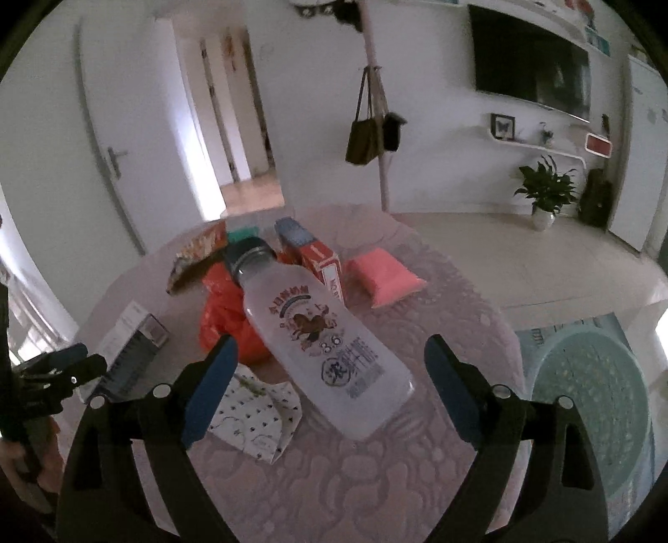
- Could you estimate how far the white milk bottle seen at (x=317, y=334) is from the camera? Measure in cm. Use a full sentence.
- Seen from the camera, the white milk bottle seen at (x=317, y=334) lies at a depth of 14.3 centimetres.
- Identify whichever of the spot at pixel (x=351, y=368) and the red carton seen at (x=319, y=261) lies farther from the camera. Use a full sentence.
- Checking the spot at pixel (x=351, y=368) against the red carton seen at (x=319, y=261), the farther from the camera turns out to be the red carton seen at (x=319, y=261).
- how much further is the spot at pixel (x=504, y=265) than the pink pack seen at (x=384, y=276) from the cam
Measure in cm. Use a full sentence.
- Along the optical axis, the spot at pixel (x=504, y=265) is offset behind the pink pack seen at (x=384, y=276) by 100.0 centimetres.
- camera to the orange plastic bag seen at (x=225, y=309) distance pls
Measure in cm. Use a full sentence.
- The distance from the camera to the orange plastic bag seen at (x=225, y=309) comes out to 20.0 centimetres.
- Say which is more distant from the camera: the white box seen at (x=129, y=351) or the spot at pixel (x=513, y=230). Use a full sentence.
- When the white box seen at (x=129, y=351) and the spot at pixel (x=513, y=230) are compared by camera distance, the farther is the spot at pixel (x=513, y=230).
